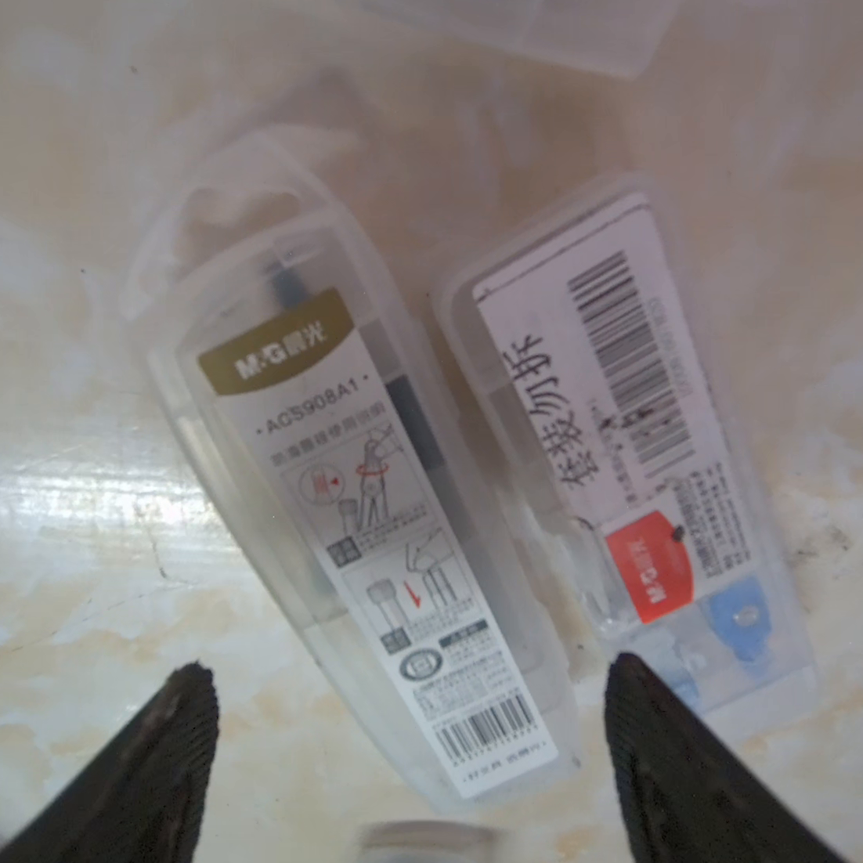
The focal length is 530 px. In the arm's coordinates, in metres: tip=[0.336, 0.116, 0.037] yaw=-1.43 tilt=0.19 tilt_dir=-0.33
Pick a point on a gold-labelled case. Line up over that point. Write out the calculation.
Gold-labelled case: at (360, 510)
Spot straight below the gripper: (411, 654)
Error right in the picture ≈ -0.009 m
Error up in the picture ≈ 0.030 m
Picture right, in the arm's axes = (cos(yaw), sin(yaw)) = (cos(-1.43), sin(-1.43)) = (0.140, -0.990)
Picture up, in the arm's axes = (-sin(yaw), cos(yaw)) = (0.990, 0.140)
Move = error right * picture right + error up * picture up = -0.009 * (0.140, -0.990) + 0.030 * (0.990, 0.140) = (0.028, 0.013) m
Goal = tip + move = (0.336, 0.116) + (0.028, 0.013) = (0.364, 0.129) m
Length of the move = sqrt(0.028^2 + 0.013^2) = 0.031 m
Lined up before moving (within 0.02 m)? 0.031 >= 0.02, so no
